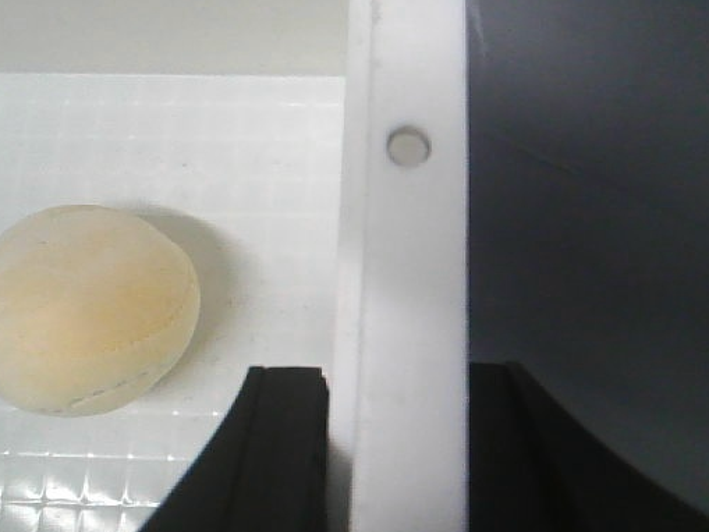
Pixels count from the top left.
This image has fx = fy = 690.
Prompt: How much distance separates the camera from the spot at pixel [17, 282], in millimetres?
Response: 270 mm

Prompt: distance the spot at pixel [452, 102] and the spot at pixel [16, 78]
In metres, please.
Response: 0.324 m

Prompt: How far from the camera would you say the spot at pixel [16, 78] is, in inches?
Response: 13.7 in

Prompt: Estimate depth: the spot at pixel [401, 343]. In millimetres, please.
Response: 84 mm

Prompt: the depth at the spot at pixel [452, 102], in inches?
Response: 3.5 in

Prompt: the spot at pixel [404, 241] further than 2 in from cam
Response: yep

